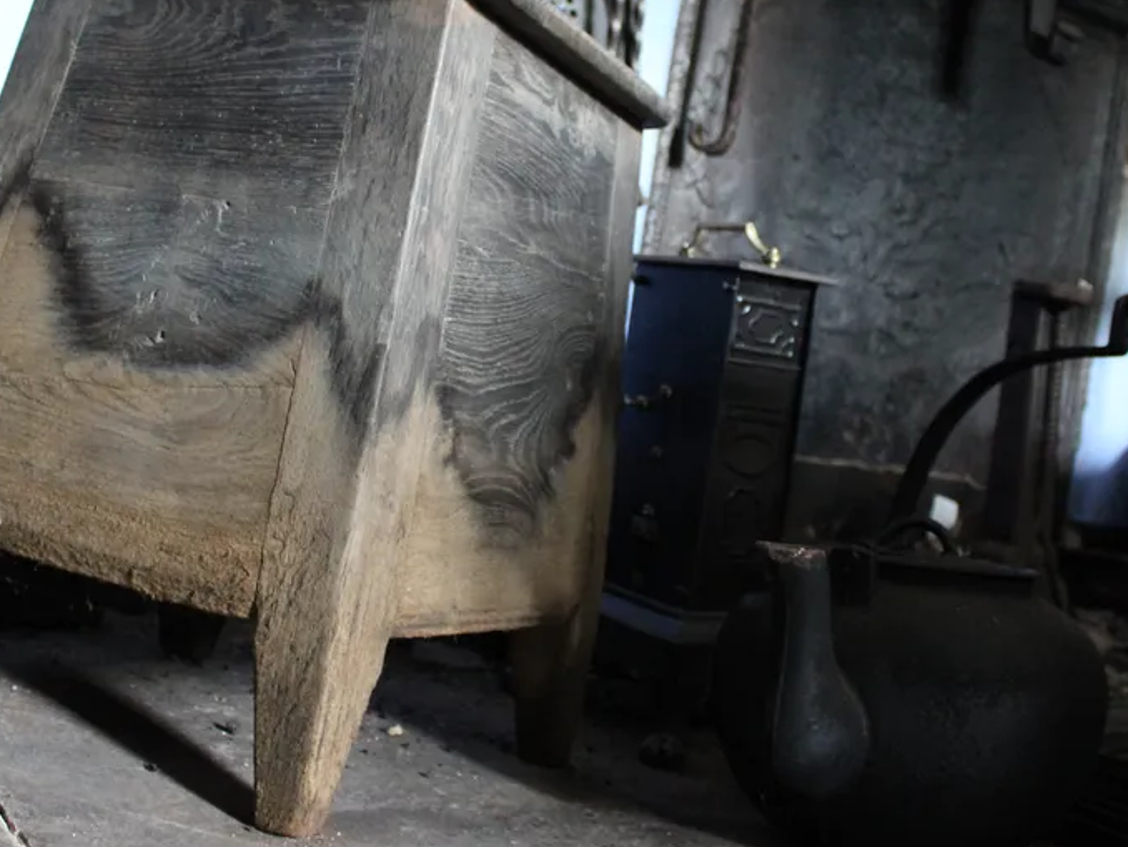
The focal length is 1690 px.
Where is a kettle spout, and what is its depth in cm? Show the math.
Location: (812, 683)
Edges: (796, 544), (826, 796)
Size in pixels = sqrt((826 - 796)^2 + (796 - 544)^2) = 254 px
Real size ≈ 14.1 cm
Distance = focal length * real size / size in pixels = 1690 * 14.1 / 254 = 93.8 cm
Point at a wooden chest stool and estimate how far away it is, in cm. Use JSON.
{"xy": [283, 323], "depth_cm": 88.8}
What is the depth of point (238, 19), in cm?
95.0
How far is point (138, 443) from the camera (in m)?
0.90
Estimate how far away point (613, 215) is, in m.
1.10
